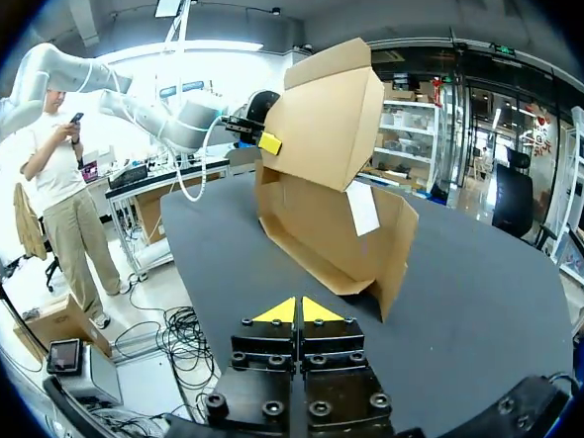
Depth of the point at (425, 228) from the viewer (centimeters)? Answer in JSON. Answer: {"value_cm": 41}
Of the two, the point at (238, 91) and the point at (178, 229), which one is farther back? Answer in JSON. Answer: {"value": "point at (238, 91)"}
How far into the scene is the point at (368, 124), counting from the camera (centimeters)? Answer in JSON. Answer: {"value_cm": 17}
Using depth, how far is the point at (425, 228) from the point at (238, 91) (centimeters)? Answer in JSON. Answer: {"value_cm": 361}
